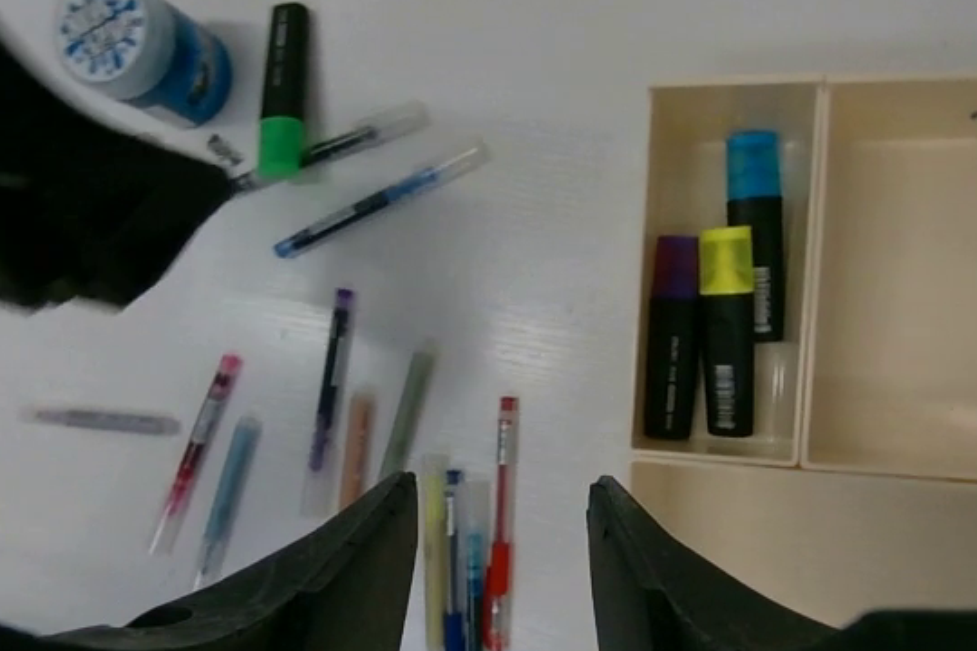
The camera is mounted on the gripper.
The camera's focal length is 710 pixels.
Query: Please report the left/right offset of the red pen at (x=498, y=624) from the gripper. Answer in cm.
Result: left by 1.2 cm
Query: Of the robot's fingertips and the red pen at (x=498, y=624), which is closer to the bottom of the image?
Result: the red pen at (x=498, y=624)
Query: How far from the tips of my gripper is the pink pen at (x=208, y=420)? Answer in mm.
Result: approx. 355 mm
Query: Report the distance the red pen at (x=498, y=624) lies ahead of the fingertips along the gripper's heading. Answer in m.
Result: approx. 0.082 m
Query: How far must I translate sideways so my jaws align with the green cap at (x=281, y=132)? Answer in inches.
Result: left by 5.5 in
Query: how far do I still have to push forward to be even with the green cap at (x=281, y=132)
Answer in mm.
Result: approx. 300 mm
